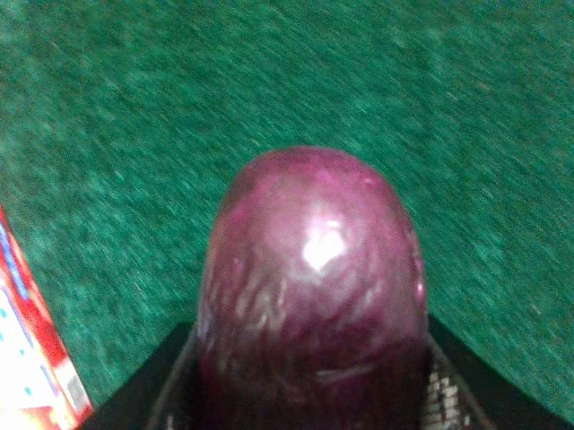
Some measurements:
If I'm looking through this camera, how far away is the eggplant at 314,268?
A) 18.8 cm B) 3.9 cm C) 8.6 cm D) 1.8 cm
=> C
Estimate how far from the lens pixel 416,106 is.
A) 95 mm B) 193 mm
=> B
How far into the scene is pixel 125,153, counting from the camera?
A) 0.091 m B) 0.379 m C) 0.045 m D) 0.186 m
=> D
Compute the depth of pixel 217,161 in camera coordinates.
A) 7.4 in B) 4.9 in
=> A
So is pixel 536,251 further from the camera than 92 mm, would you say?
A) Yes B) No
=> A
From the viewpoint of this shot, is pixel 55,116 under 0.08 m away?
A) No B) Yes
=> A
